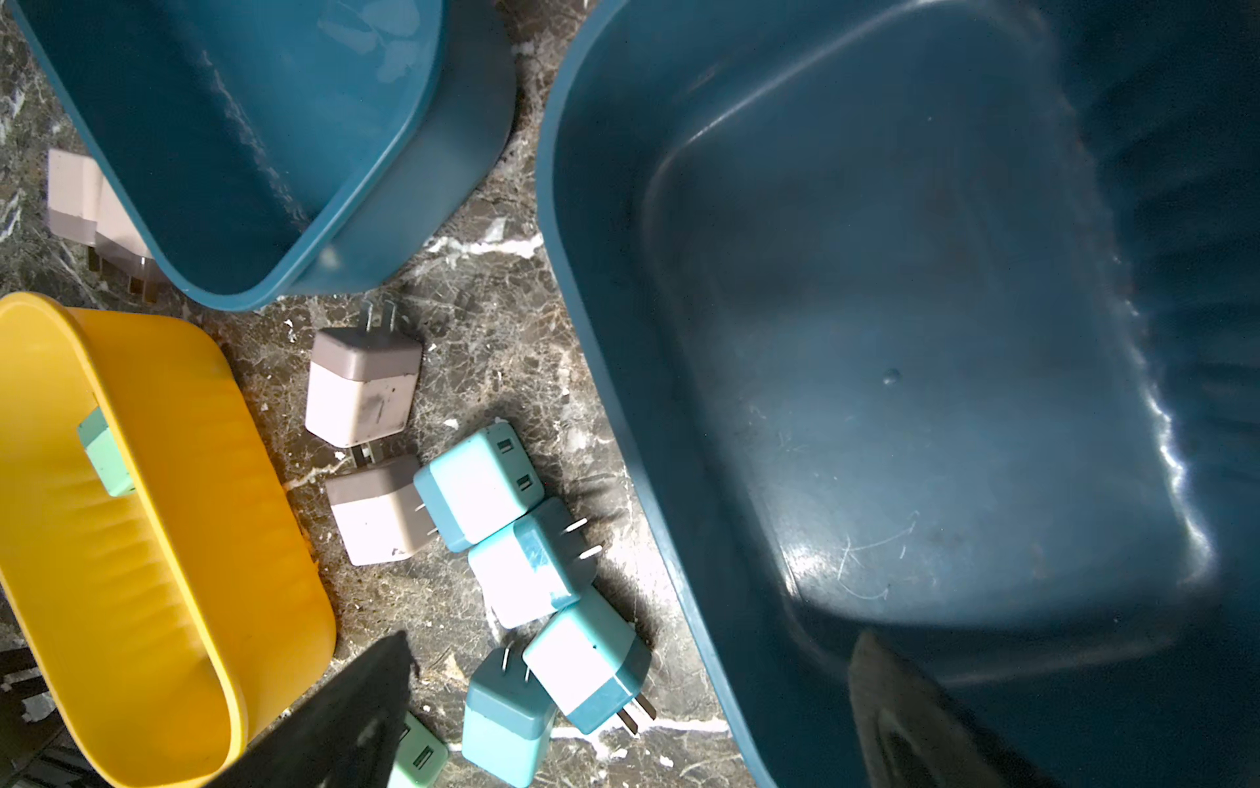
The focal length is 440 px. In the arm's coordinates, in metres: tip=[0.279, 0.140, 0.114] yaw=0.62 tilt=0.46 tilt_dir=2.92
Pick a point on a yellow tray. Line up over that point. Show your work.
Yellow tray: pixel (164, 589)
Going straight down, the gripper lands at: (665, 571)
Offset right in the image: about -0.362 m
Offset up in the image: about -0.097 m
Image right, in the arm's axes = (cos(yaw), sin(yaw)) = (cos(0.62), sin(0.62)) = (0.814, 0.581)
Image up, in the arm's axes = (-sin(yaw), cos(yaw)) = (-0.581, 0.814)
Move = offset right * image right + offset up * image up = -0.362 * (0.814, 0.581) + (-0.097) * (-0.581, 0.814) = (-0.238, -0.289) m
Goal = tip + move = (0.279, 0.140) + (-0.238, -0.289) = (0.041, -0.149) m
Distance to move = sqrt((-0.238)^2 + (-0.289)^2) = 0.374 m
Lined up already (within 0.02 m)? 0.374 >= 0.02, so no
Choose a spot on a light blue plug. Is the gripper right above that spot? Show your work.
Light blue plug: pixel (479, 485)
Going straight down, the gripper lands at: (665, 571)
Offset right in the image: about -0.092 m
Offset up in the image: about 0.003 m
Image right, in the arm's axes = (cos(yaw), sin(yaw)) = (cos(0.62), sin(0.62)) = (0.814, 0.581)
Image up, in the arm's axes = (-sin(yaw), cos(yaw)) = (-0.581, 0.814)
Move = offset right * image right + offset up * image up = -0.092 * (0.814, 0.581) + 0.003 * (-0.581, 0.814) = (-0.077, -0.051) m
Goal = tip + move = (0.279, 0.140) + (-0.077, -0.051) = (0.202, 0.089) m
Distance to move = sqrt((-0.077)^2 + (-0.051)^2) = 0.092 m
Lined up (within 0.02 m)? 0.092 >= 0.02, so no
